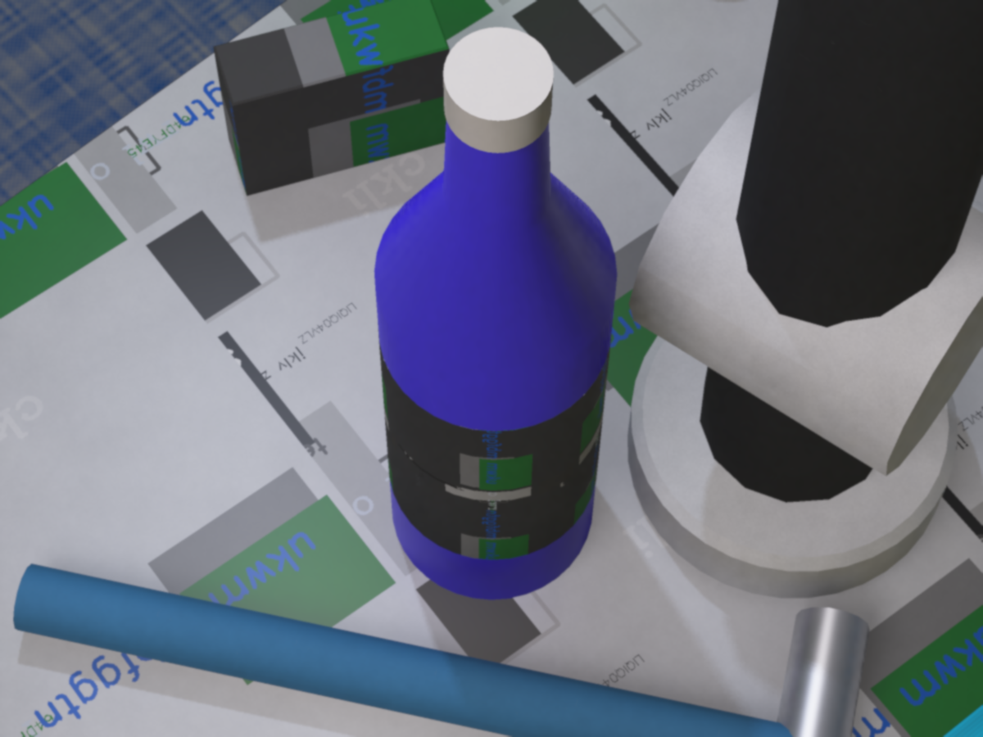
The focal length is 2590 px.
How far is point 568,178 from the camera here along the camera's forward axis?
1039mm

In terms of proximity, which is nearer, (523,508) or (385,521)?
(523,508)

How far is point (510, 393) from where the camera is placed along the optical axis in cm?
80.1

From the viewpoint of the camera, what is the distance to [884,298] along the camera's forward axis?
2.619ft

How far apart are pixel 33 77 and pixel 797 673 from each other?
1.303 feet

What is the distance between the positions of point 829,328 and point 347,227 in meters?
0.273

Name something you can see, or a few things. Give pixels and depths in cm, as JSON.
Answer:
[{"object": "box", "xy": [333, 92], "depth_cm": 98.7}]

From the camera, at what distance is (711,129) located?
104.9cm

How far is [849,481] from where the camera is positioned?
93.4 cm

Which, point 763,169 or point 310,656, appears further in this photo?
point 310,656

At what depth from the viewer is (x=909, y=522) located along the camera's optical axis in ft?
3.077

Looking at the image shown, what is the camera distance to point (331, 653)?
0.923 meters

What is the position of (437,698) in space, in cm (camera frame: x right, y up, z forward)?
(-1.9, -11.7, 91.9)

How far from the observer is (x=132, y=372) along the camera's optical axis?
100.0cm

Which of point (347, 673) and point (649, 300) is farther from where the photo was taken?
point (347, 673)

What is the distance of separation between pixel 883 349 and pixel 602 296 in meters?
0.090

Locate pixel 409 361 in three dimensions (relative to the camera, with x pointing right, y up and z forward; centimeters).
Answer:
(-2.6, 0.2, 80.5)

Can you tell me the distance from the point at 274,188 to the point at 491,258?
290 mm
